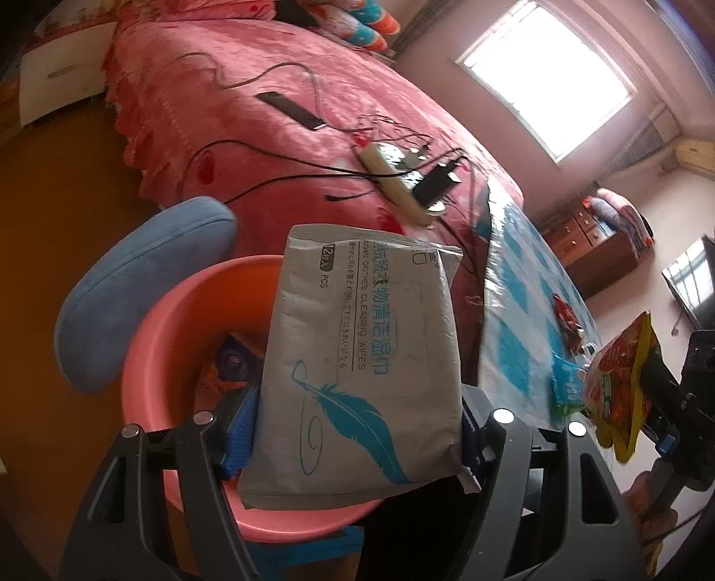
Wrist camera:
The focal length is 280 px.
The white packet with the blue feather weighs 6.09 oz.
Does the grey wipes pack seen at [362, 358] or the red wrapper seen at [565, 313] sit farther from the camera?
the red wrapper
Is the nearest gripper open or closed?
closed on an item
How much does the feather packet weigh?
6.09 oz
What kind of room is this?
a bedroom
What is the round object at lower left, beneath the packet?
a pink basin
